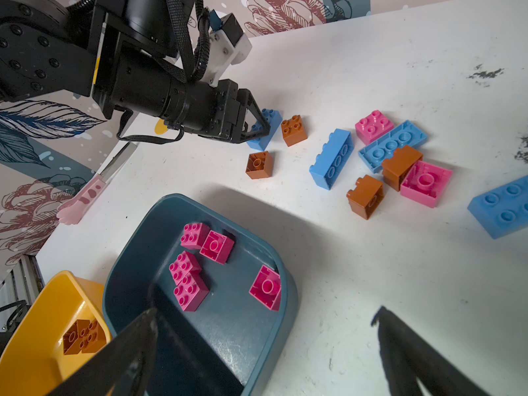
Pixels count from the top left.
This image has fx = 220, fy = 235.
**Question:** How far do I shift left or right to line up with the dark teal plastic tray at pixel (221,344)?
**Answer:** left: 2.0 inches

**Question:** Say how far the tool tip is from the long blue brick at pixel (406,135).
**Answer:** ~10.0 inches

**Question:** Where's the blue lego at pixel (509,205) relative to the claw, left or right?
**Answer:** right

**Question:** For alignment with the brown square four-stud plastic brick at pixel (366,195), what lateral step should the arm take?
**Answer:** right: 4.0 inches

**Question:** To point directly at the dark teal plastic tray at pixel (221,344), which way does the arm need to shift in the wrist camera view, upward or downward?
**Answer:** down

**Question:** How far does the TCP still need to travel forward to reach the level of the dark teal plastic tray at pixel (221,344)?
**Answer:** ~3.7 inches

